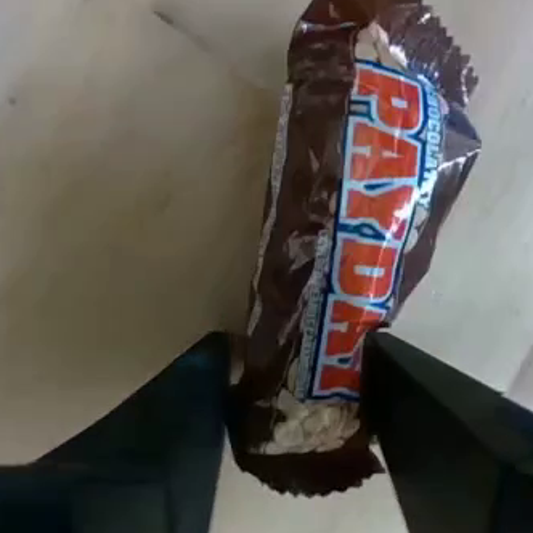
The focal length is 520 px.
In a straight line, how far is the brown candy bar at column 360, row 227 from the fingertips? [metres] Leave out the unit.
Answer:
0.040
